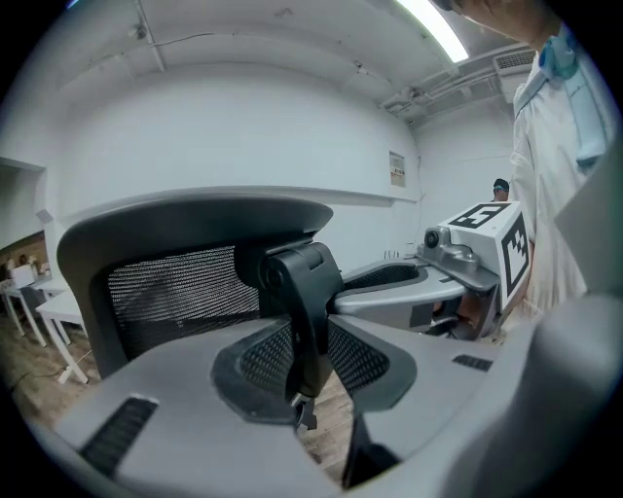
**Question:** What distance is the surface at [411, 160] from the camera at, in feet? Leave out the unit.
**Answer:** 6.7

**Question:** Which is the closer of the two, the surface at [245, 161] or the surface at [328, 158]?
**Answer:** surface at [245, 161]

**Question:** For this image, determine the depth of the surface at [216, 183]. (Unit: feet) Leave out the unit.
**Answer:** 3.8

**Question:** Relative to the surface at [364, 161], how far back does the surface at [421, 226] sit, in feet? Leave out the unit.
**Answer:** 2.0

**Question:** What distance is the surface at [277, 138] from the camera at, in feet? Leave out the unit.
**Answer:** 4.2

